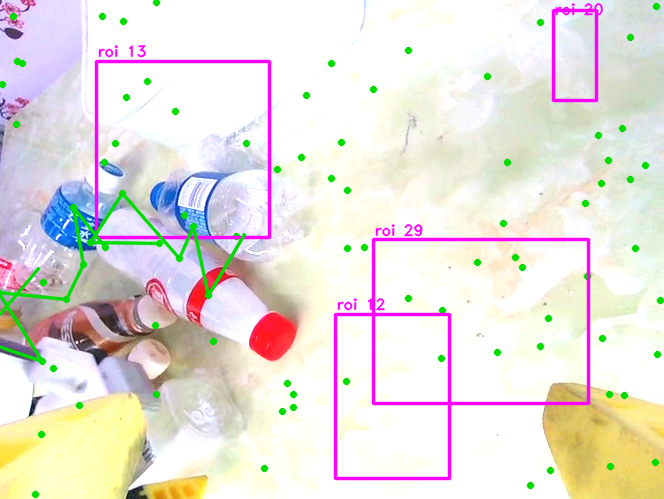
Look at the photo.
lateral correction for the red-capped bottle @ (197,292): Left by 10.1 cm.
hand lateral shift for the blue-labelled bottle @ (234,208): Left by 6.9 cm.
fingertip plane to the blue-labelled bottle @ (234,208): 18.8 cm.
